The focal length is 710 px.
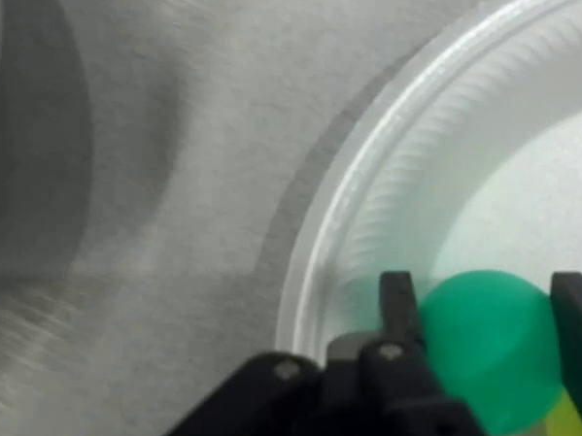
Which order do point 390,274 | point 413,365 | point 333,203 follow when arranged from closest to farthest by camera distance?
point 413,365 < point 390,274 < point 333,203

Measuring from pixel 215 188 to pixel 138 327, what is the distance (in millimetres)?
47

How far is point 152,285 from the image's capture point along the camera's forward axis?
0.214 m

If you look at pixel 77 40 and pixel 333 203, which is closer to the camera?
pixel 333 203

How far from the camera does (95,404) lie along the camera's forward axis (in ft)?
0.712

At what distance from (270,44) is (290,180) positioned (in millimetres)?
40

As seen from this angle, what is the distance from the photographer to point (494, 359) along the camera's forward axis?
15.9 centimetres

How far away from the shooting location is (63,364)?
8.56 inches

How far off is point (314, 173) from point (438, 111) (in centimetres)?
4.2

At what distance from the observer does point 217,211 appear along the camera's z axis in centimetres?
21.1

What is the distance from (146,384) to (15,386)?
39 millimetres

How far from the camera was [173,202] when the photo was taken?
212 millimetres

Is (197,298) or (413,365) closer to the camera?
(413,365)

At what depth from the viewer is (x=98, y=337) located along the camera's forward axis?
0.708ft

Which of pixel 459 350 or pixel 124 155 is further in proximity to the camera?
pixel 124 155

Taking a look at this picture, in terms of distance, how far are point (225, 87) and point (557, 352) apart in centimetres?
11.6

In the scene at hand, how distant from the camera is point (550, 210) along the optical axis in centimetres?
19.9

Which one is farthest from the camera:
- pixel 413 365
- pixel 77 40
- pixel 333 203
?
pixel 77 40

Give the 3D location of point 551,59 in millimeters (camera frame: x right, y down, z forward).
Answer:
(68, -41, 182)

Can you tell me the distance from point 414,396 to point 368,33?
0.126m

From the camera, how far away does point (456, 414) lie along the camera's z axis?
9.9 cm

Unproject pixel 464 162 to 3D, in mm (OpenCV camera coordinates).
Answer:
(48, -15, 195)

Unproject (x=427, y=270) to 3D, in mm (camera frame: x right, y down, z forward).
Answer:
(39, 15, 202)
